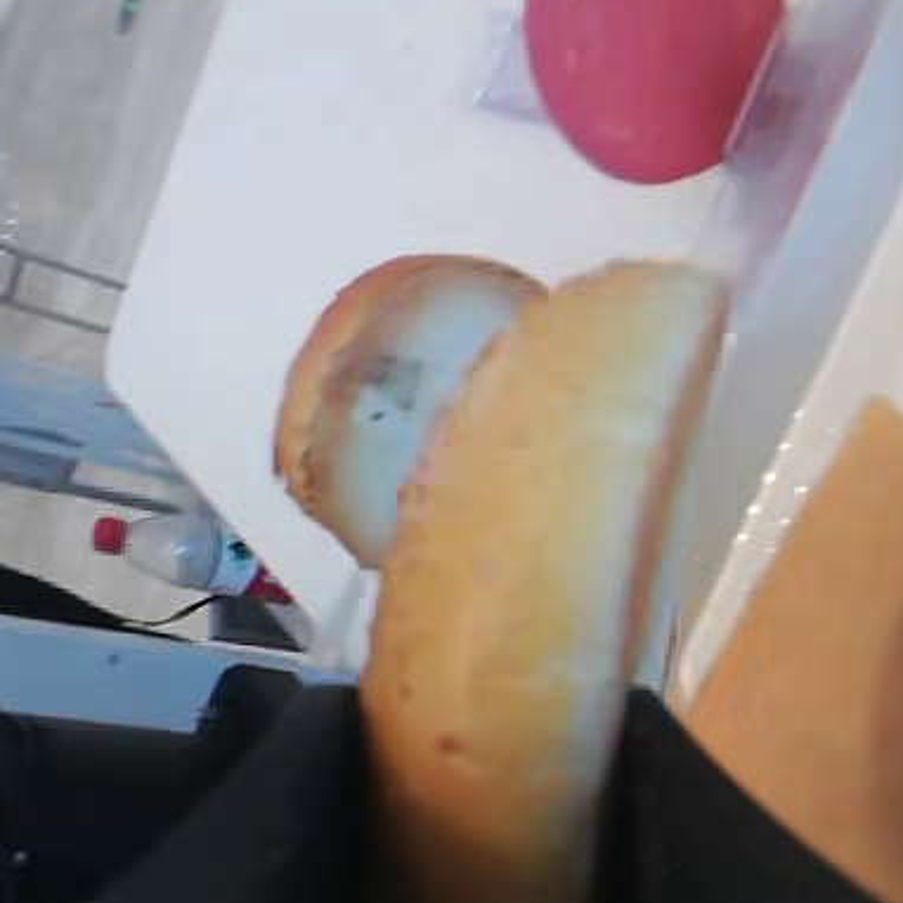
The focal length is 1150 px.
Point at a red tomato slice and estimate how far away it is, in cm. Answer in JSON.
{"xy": [644, 74], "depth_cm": 28.6}
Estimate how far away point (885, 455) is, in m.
0.215
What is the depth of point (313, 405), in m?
0.290
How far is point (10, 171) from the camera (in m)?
3.036
